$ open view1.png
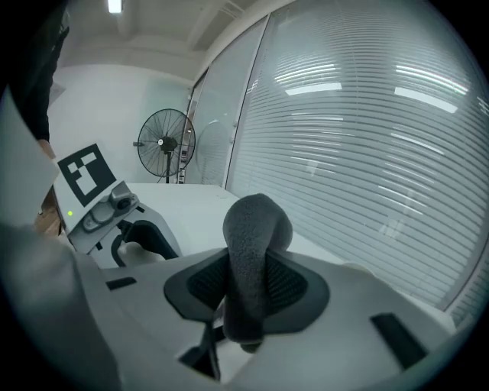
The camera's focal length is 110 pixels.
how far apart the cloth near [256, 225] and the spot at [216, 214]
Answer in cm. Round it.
Close to 30 centimeters.

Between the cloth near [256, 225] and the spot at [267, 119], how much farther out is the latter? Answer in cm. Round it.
It's 36 centimeters farther away.

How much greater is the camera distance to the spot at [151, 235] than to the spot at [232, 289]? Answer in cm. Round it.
Around 5 centimeters deeper.

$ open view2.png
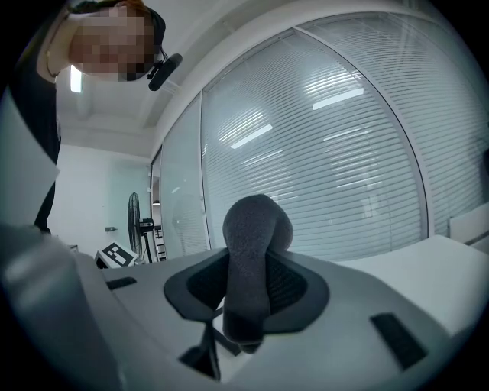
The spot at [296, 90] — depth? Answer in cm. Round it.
About 42 centimeters from the camera.

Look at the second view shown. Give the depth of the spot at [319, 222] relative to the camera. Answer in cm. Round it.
Approximately 37 centimeters.

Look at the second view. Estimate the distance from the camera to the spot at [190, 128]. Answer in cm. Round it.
The camera is 94 centimeters from the spot at [190, 128].

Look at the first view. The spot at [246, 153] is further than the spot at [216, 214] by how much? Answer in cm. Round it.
Looks like 20 centimeters.

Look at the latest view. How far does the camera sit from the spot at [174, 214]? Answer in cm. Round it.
100 centimeters.

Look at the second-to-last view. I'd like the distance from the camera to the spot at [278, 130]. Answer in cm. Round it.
Estimated at 42 centimeters.

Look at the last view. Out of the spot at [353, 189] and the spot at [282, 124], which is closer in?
The spot at [353, 189] is closer to the camera.

